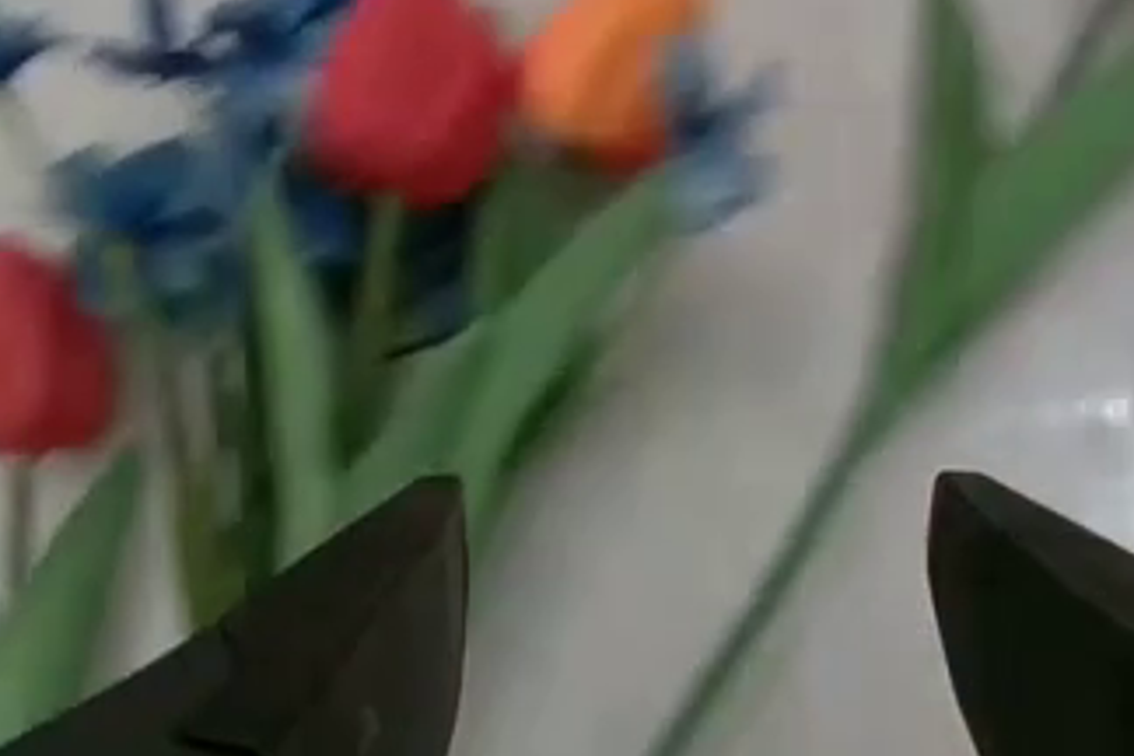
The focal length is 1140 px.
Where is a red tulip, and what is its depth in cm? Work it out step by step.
Location: (26, 351)
Edge pixels: (22, 246), (22, 456)
Apparent span = 456 − 246 = 210 px
True span ≈ 4.3 cm
Depth = focal length × true span ÷ apparent span = 1140 × 4.3 ÷ 210 = 23.3 cm
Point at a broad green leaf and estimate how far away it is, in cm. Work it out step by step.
Location: (40, 649)
Edge pixels: (21, 590), (104, 620)
Apparent span = √((104 − 21)² + (620 − 590)²) = 88 px
True span ≈ 1.7 cm
Depth = focal length × true span ÷ apparent span = 1140 × 1.7 ÷ 88 = 22.0 cm
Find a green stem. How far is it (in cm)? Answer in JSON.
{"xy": [810, 526], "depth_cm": 20.8}
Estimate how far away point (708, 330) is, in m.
0.224
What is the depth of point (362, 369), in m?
0.205
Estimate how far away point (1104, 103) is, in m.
0.202
